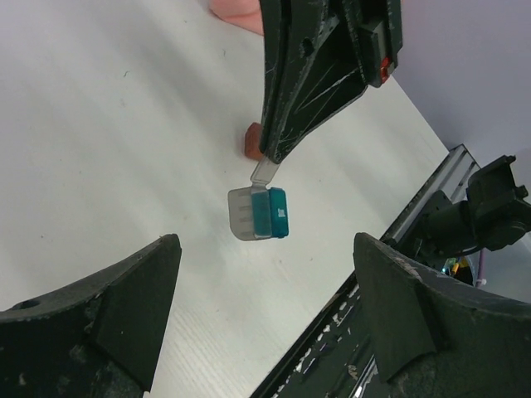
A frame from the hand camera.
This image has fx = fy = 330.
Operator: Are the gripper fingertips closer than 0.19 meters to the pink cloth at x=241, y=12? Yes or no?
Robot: No
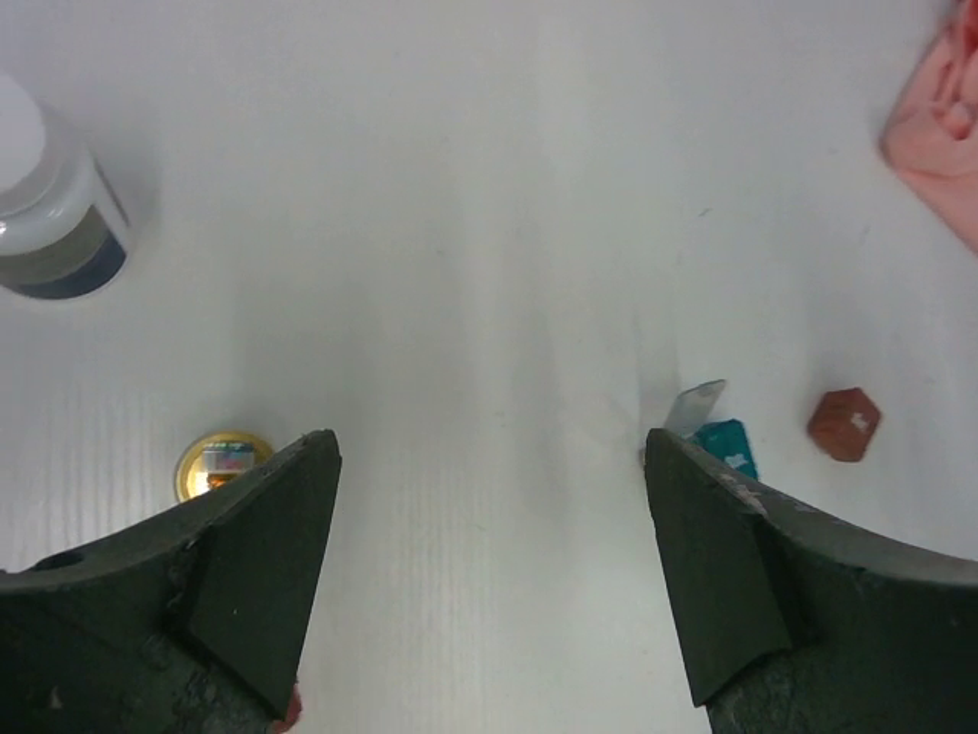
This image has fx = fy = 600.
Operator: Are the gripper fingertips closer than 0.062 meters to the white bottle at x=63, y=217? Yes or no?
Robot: No
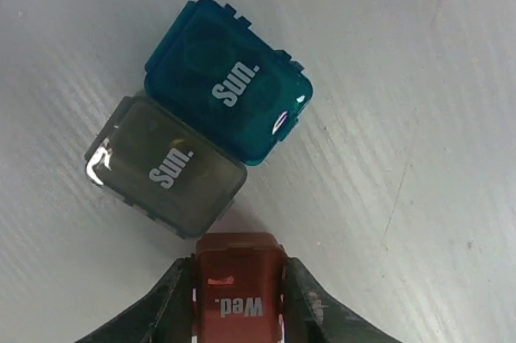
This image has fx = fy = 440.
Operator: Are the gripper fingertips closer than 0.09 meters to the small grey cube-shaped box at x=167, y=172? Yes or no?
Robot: Yes
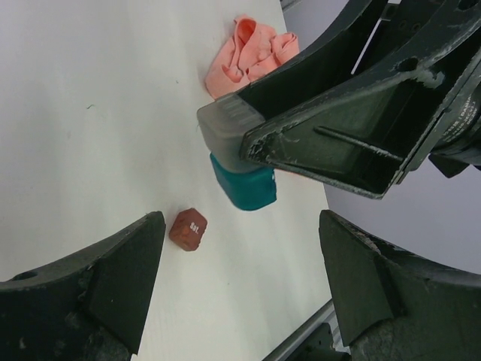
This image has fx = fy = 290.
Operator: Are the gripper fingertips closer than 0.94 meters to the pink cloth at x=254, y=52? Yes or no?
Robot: Yes
